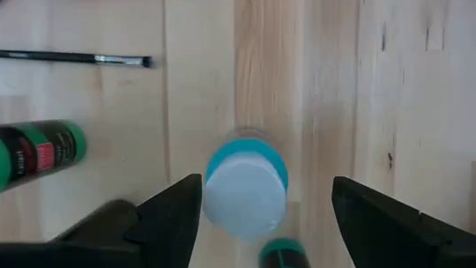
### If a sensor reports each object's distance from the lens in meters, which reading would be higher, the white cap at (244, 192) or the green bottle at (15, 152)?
The green bottle.

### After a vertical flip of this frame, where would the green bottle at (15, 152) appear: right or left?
Left.

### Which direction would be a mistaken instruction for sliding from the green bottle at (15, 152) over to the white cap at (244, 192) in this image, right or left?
Left.

